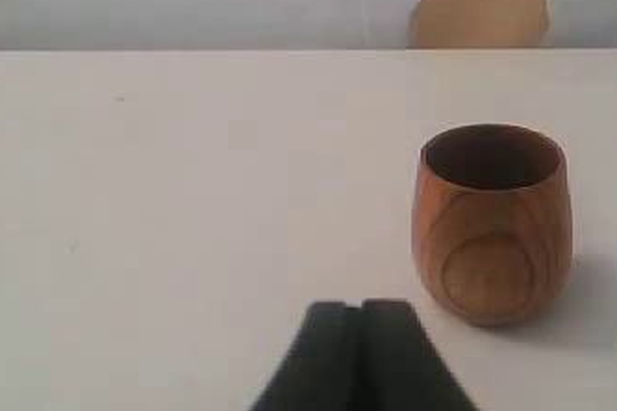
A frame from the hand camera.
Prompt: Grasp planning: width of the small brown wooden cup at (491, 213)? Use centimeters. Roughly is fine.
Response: My estimate is 7 cm.

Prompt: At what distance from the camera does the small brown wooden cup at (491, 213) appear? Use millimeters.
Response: Roughly 396 mm from the viewpoint.

